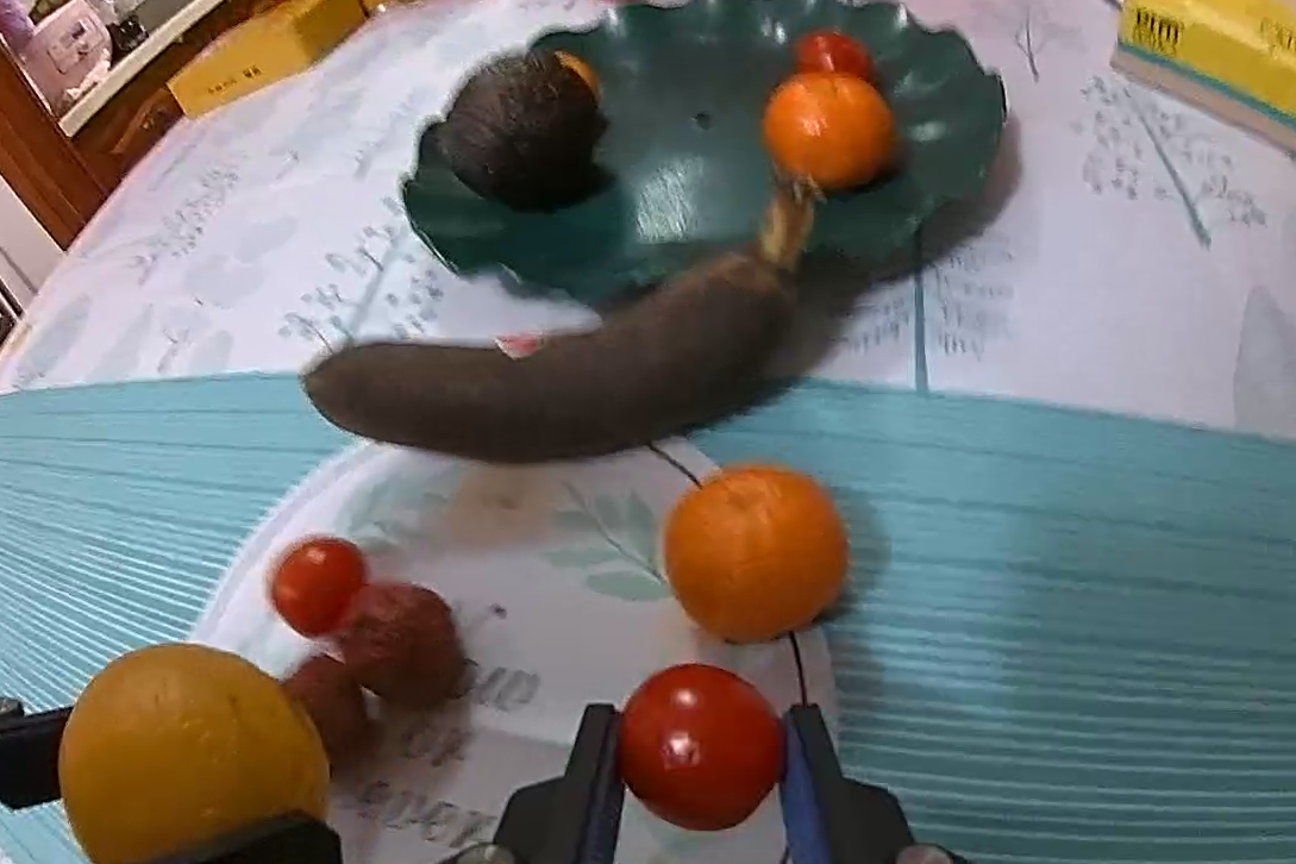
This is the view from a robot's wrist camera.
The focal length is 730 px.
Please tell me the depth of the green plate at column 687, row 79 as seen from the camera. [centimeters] 28.5 cm
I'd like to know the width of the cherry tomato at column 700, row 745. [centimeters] 2.6 cm
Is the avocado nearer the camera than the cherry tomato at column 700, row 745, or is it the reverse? The cherry tomato
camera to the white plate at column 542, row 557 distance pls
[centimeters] 18.9 cm
